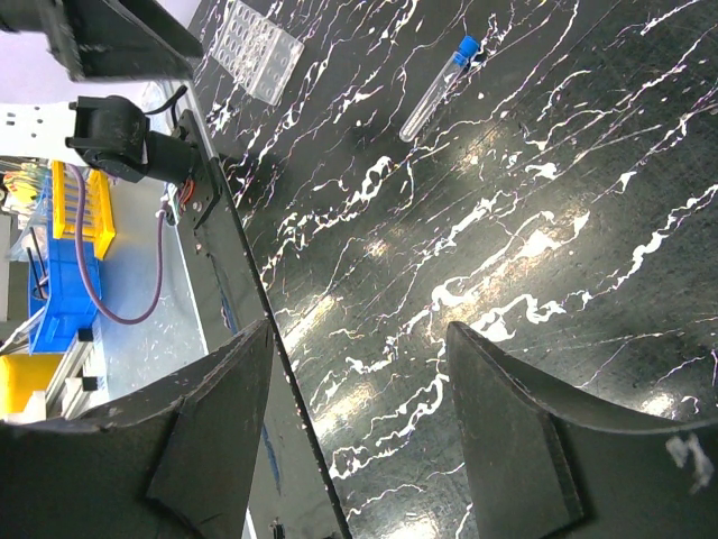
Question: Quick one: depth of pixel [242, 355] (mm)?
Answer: 111

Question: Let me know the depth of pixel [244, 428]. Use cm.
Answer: 11.1

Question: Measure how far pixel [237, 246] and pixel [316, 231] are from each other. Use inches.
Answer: 5.6

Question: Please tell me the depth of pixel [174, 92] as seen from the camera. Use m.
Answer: 0.723

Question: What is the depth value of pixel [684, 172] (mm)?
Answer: 230

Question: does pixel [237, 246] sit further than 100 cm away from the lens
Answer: Nope

